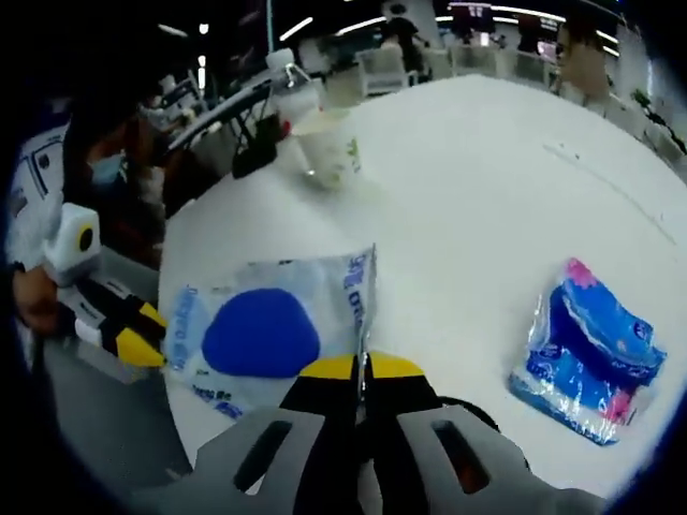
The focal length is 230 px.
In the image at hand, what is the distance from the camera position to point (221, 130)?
119.7 centimetres

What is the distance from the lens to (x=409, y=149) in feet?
0.918

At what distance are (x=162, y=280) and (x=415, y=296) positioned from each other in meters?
0.344

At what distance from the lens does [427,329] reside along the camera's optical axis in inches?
5.18

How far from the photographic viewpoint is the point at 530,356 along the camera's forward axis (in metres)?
0.089

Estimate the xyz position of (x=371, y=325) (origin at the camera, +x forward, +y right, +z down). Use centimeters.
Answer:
(14.4, 1.2, 4.9)

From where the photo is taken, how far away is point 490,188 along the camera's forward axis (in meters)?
0.196

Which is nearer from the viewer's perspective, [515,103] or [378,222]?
[378,222]

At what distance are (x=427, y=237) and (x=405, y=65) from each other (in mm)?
2417

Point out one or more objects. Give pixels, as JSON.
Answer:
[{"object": "tissue pack", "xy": [588, 359]}]

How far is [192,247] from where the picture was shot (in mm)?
276

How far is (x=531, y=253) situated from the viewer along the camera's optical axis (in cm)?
14.0

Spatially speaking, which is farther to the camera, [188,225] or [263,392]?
[188,225]

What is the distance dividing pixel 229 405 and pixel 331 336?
0.315 feet

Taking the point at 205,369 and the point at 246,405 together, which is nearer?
the point at 246,405

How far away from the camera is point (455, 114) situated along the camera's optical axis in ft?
1.131

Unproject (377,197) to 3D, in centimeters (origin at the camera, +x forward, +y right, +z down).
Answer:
(22.7, 2.4, -5.5)

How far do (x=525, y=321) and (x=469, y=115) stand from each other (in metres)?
0.389
